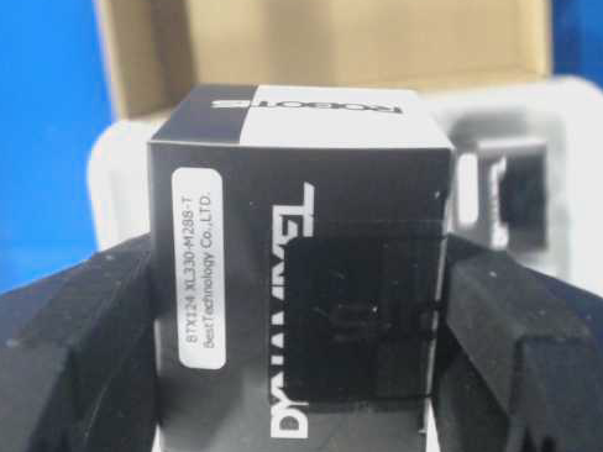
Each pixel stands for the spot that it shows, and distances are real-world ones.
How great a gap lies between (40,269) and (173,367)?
1.366ft

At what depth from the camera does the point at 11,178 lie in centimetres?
50.7

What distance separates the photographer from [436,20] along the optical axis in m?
0.459

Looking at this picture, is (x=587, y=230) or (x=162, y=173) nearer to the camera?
(x=162, y=173)

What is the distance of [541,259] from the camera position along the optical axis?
18.02 inches

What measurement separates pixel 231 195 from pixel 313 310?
23mm

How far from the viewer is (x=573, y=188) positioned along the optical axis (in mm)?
454

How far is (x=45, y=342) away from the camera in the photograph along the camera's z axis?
9.4 cm

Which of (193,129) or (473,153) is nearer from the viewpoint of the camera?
(193,129)

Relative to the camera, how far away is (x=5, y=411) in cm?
8.0

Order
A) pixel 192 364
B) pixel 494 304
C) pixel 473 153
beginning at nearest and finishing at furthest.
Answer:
pixel 494 304 < pixel 192 364 < pixel 473 153

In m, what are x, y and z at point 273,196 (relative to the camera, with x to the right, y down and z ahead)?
(-0.004, -0.004, 0.120)

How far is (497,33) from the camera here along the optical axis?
0.457 meters

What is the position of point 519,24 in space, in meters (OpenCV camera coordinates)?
(0.121, -0.112, 0.453)

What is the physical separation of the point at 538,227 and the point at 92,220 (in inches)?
10.63

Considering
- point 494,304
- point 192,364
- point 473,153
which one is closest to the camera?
point 494,304

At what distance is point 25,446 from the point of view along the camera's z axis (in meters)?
0.078

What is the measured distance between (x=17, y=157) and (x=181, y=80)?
118 millimetres

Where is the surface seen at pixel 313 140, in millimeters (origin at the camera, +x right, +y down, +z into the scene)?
(2, -13, 120)

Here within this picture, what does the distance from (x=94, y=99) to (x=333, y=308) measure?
395mm

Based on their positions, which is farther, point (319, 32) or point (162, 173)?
point (319, 32)

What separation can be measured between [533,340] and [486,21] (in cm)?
38.8

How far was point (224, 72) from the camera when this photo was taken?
0.478m
